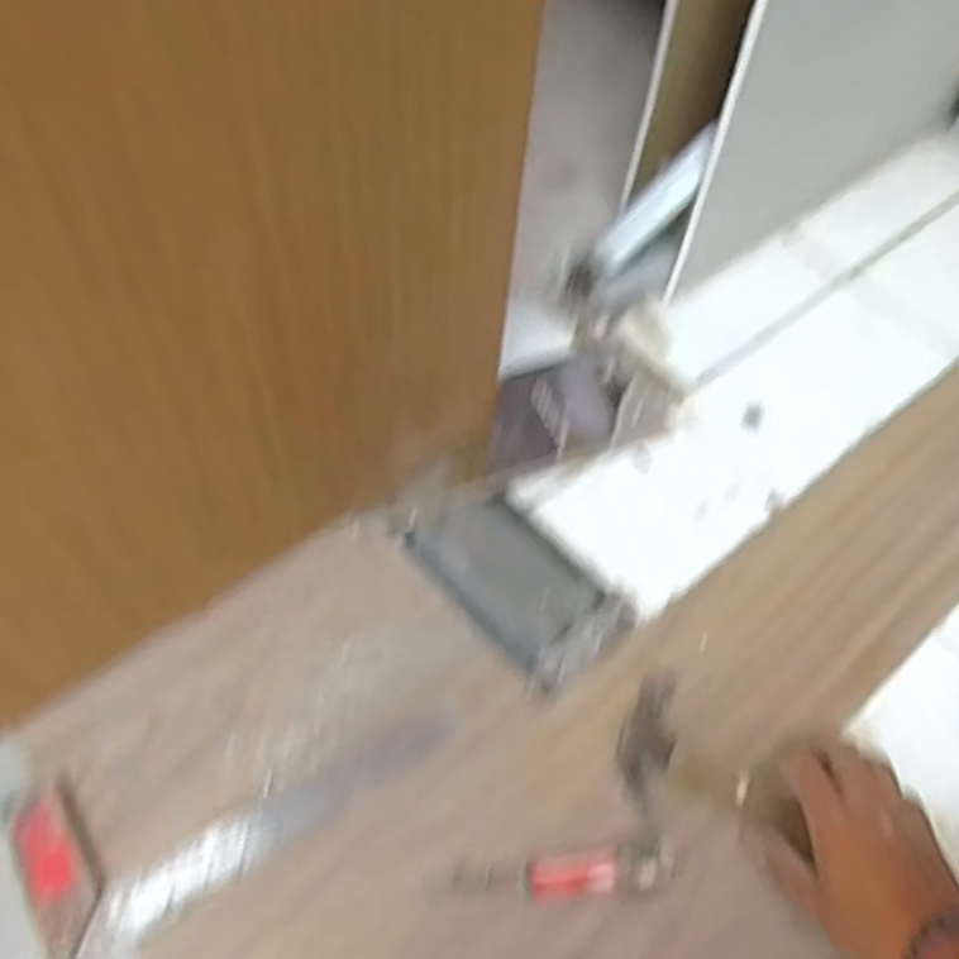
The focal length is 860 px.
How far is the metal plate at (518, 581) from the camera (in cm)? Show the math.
Opposite edges: (444, 506), (593, 660)
True span across the view ~ 18.2 cm
Apparent span = sqrt((593 - 444)**2 + (660 - 506)**2) = 214 px
Distance from the camera = focal length * true span / apparent span = 860 * 18.2 / 214 = 73.1 cm
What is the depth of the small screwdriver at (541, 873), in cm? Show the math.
Opposite edges: (436, 879), (673, 863)
True span across the view ~ 16.1 cm
Apparent span = sqrt((673 - 436)**2 + (879 - 863)**2) = 238 px
Distance from the camera = focal length * true span / apparent span = 860 * 16.1 / 238 = 58.2 cm
